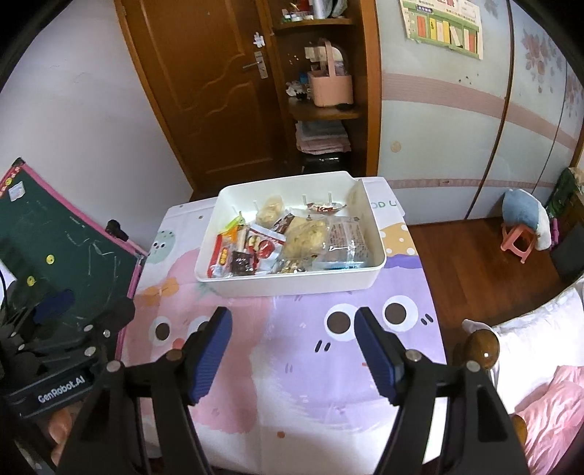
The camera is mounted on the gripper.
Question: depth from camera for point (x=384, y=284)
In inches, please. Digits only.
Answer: 14.9

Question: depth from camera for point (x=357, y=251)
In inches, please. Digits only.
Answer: 14.5

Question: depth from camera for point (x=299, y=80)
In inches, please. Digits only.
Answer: 41.7

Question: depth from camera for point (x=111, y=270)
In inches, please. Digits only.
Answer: 23.0

